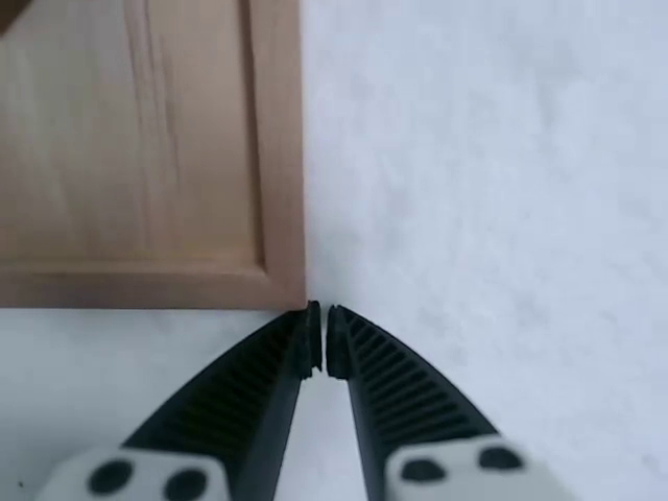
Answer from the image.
**Question:** Of the spot at [64, 353] and the spot at [522, 52], which one is farther from the camera?
**Answer:** the spot at [64, 353]

**Question:** How far into the scene is the spot at [273, 444], counting from the camera?
**Answer:** 100 mm

**Question:** For this image, is the spot at [82, 302] less than 70 mm away from the camera? Yes or no?
**Answer:** no

**Question:** Looking at this photo, what's the depth of the spot at [523, 206]?
**Answer:** 113 mm

**Question:** Could you estimate how far the spot at [372, 257] is from the camera?
**Answer:** 119 mm

**Question:** Is the separation between the spot at [144, 174] and the camera under 57 mm? Yes or no?
**Answer:** no

